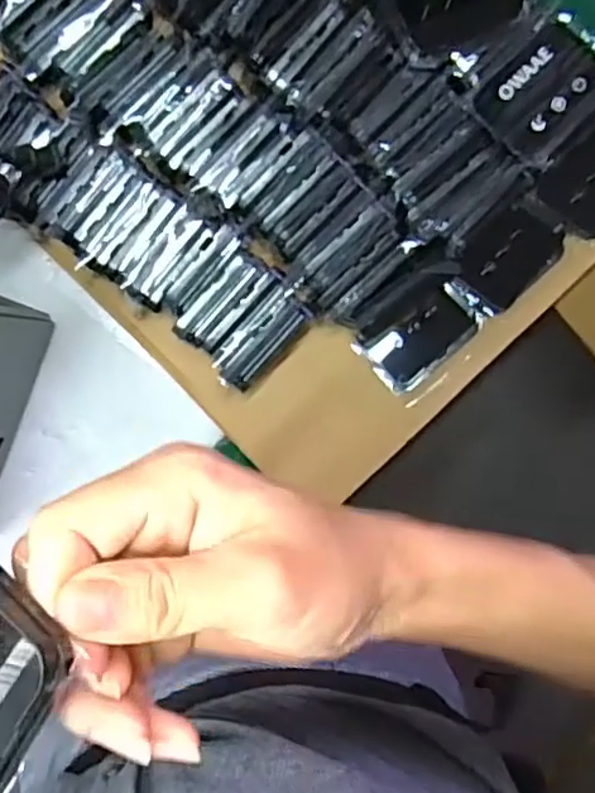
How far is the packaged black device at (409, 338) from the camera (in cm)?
55.9
